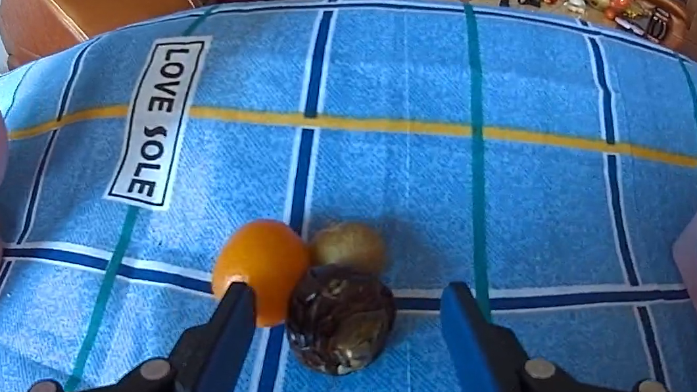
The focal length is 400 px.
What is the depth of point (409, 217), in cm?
17.3
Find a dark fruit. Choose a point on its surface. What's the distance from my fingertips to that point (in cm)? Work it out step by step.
Where the fingertips would meet: pixel (345, 293), depth ≈ 13.1 cm
Dark fruit: pixel (342, 310), depth ≈ 11.9 cm
Forward = object depth - fingertip depth = 11.9 - 13.1 = -1.2 cm
Right of the fingertips ≈ -0.1 cm
Down from the fingertips ≈ 0.2 cm
Straight-line distance = sqrt(forward^2 + right^2 + down^2) = sqrt((-1.2)^2 + (-0.1)^2 + 0.2^2) = 1.2 cm
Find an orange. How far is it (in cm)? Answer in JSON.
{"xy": [265, 254], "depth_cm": 13.5}
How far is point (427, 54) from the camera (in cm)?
19.6
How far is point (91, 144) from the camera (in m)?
0.186
